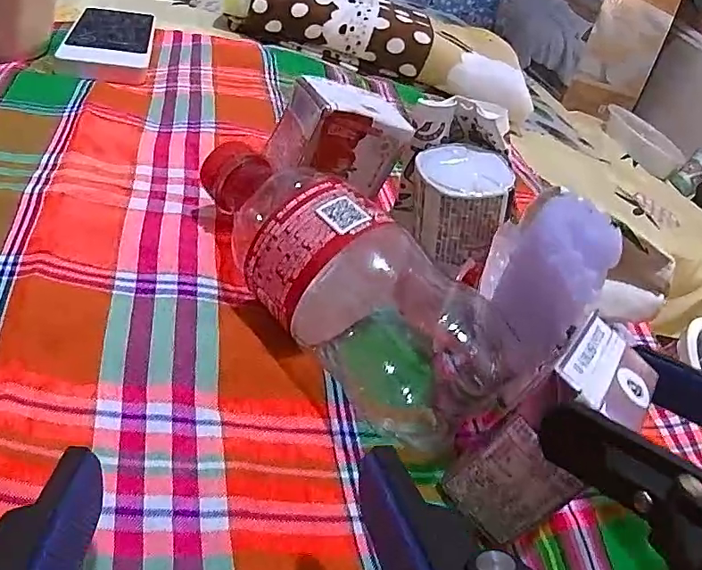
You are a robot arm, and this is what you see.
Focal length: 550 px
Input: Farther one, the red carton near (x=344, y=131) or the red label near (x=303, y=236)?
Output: The red carton
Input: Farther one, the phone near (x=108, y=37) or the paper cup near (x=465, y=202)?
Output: The phone
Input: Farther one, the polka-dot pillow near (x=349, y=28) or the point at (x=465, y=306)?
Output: The polka-dot pillow near (x=349, y=28)
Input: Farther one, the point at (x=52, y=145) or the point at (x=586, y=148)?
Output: The point at (x=586, y=148)
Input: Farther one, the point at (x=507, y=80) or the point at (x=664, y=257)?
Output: The point at (x=507, y=80)
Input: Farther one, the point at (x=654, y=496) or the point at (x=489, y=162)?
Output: The point at (x=489, y=162)
